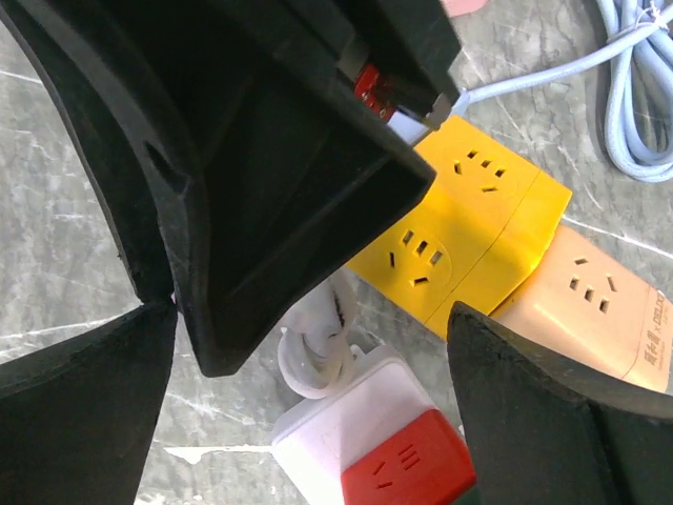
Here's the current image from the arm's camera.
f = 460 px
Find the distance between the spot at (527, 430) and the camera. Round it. The estimated depth of the spot at (527, 430) from the camera is 9 cm.
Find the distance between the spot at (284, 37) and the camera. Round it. The estimated depth of the spot at (284, 37) from the camera is 6 cm.
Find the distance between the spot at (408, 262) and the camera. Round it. The estimated depth of the spot at (408, 262) from the camera is 18 cm.
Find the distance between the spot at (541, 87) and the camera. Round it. The estimated depth of the spot at (541, 87) from the camera is 28 cm.
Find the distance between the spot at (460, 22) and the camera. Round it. The estimated depth of the spot at (460, 22) from the camera is 28 cm.
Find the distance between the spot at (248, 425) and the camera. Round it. The estimated depth of the spot at (248, 425) from the camera is 27 cm.
